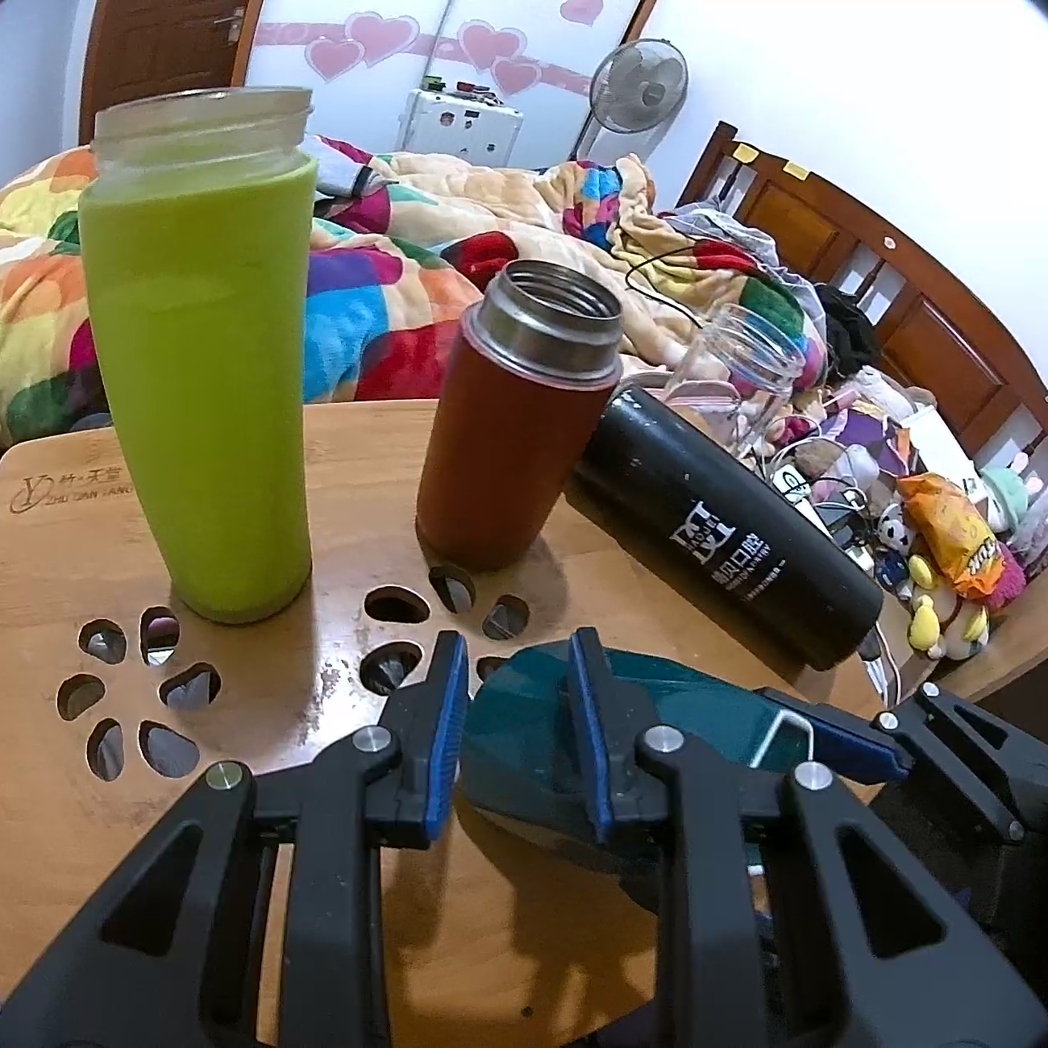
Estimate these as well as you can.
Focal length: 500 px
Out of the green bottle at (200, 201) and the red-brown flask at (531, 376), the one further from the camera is the red-brown flask.
